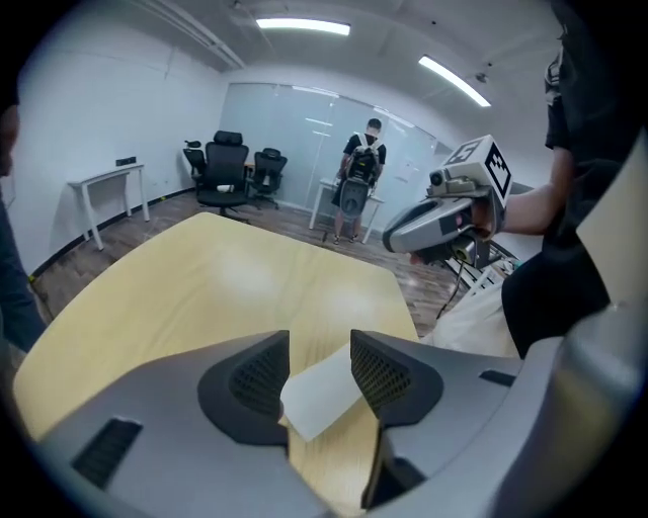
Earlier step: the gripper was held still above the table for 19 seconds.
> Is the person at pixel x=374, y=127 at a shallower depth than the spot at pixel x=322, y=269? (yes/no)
no
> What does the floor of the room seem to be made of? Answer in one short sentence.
It seems to be wood or wood-look planks.
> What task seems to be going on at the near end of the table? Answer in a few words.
Gripping a thin white sheet
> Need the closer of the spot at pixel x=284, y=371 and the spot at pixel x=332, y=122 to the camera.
the spot at pixel x=284, y=371
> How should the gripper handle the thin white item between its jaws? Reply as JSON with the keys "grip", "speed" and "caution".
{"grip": "light pinch between the two jaws", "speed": "slow", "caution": "avoid creasing or tearing it"}
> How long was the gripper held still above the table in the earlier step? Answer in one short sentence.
It was held still for 19 seconds.
